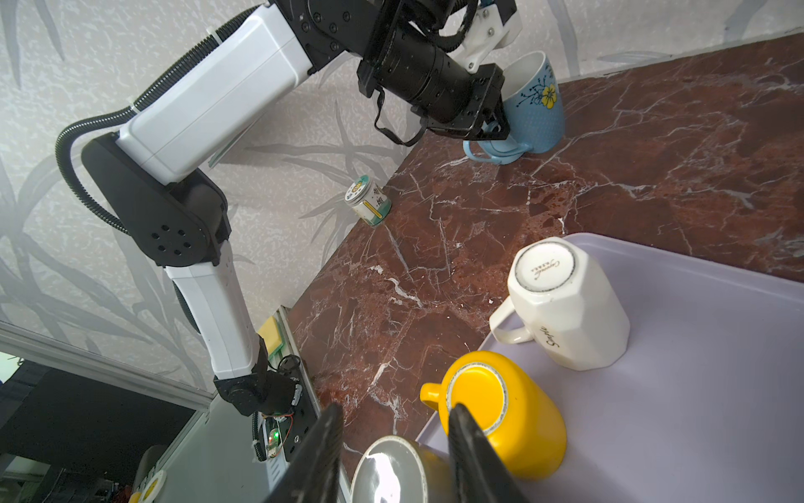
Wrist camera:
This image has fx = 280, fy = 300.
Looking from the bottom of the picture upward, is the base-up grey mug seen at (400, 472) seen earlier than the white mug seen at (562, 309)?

yes

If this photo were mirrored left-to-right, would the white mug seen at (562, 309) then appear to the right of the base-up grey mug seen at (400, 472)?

no

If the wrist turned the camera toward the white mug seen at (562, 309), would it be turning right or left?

right

